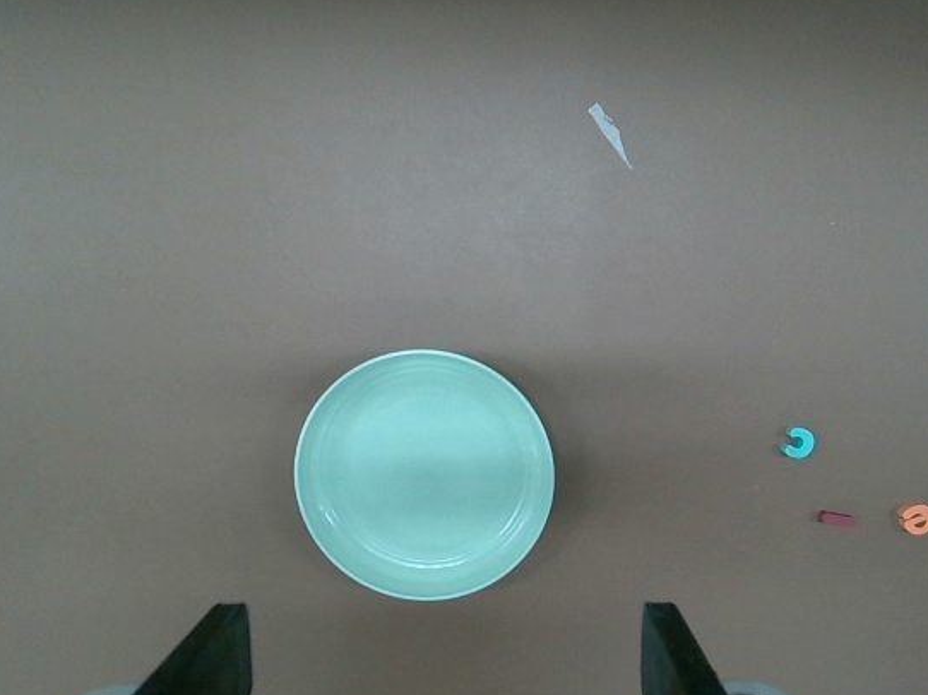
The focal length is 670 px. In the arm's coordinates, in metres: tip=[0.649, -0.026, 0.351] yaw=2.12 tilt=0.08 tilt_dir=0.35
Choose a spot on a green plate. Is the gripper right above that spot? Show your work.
Green plate: pixel (425, 457)
Spot straight below the gripper: (483, 375)
Error right in the image: about -0.047 m
Error up in the image: about -0.067 m
Image right, in the arm's axes = (cos(yaw), sin(yaw)) = (cos(2.12), sin(2.12)) = (-0.522, 0.853)
Image up, in the arm's axes = (-sin(yaw), cos(yaw)) = (-0.853, -0.522)
Move = error right * image right + error up * image up = -0.047 * (-0.522, 0.853) + (-0.067) * (-0.853, -0.522) = (0.082, -0.005) m
New position = tip + move = (0.649, -0.026) + (0.082, -0.005) = (0.731, -0.031) m
Length of the move = sqrt(0.082^2 + (-0.005)^2) = 0.082 m
Lined up (within 0.02 m)? 0.082 >= 0.02, so no
